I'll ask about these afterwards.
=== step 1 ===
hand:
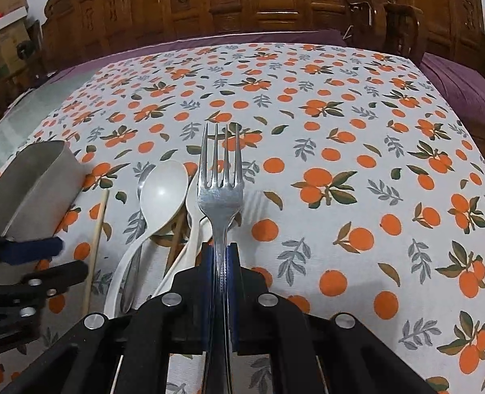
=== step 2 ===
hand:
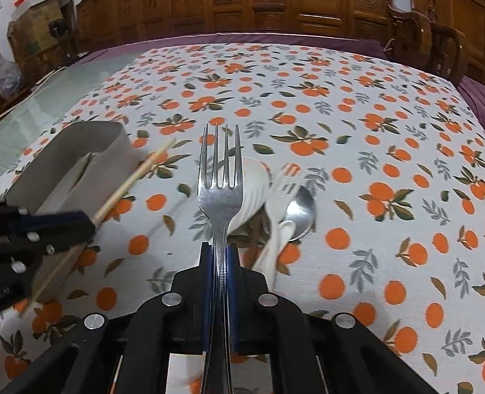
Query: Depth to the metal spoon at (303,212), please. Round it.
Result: 19 centimetres
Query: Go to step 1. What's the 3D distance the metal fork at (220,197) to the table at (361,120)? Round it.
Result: 23 centimetres
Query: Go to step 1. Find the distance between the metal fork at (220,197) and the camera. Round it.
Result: 15 centimetres
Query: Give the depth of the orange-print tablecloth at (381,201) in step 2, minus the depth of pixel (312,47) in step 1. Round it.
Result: -26 centimetres
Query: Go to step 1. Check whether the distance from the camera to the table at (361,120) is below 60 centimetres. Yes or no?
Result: yes
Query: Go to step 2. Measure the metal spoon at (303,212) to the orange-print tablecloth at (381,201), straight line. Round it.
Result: 9 centimetres
